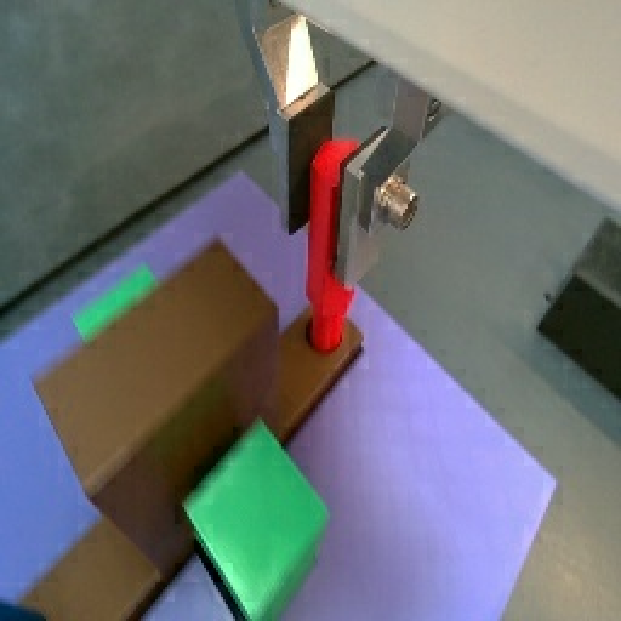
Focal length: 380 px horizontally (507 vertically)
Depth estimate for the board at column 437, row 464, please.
17.6 centimeters
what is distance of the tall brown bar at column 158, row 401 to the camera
9.6 centimeters
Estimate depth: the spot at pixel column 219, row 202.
24.9 centimeters
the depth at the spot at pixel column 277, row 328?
11.8 centimeters
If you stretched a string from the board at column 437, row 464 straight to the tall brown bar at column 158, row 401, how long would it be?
13.2 centimeters
